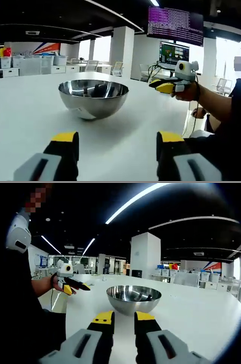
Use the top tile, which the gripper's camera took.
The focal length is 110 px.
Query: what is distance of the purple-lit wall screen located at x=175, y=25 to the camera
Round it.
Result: 0.8 meters
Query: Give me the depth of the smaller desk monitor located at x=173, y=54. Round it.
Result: 0.9 meters
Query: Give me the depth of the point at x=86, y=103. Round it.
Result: 0.2 meters
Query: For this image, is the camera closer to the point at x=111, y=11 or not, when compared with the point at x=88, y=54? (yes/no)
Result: yes
